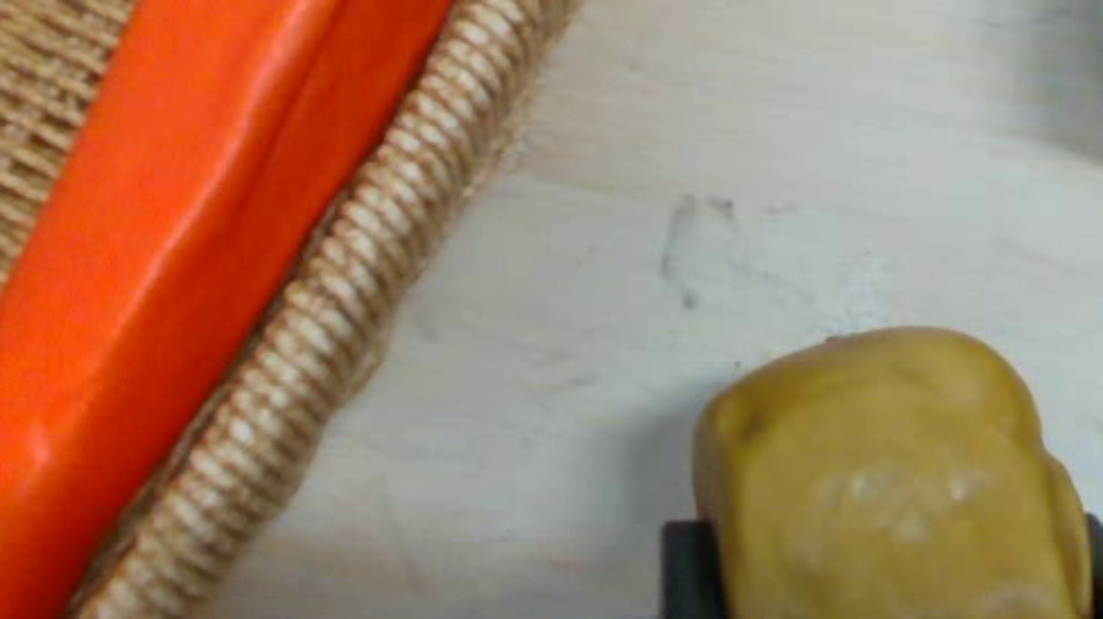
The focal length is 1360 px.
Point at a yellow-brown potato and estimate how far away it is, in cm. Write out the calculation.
Position in the image: (912, 561)
Edge pixels: (723, 588), (1090, 551)
Apparent size = √((1090 − 723)² + (588 − 551)²) = 369 px
True size ≈ 4.6 cm
Depth = focal length × true size ÷ apparent size = 1360 × 4.6 ÷ 369 = 17.0 cm
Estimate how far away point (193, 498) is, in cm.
15.7
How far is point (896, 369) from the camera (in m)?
0.182
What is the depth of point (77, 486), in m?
0.205
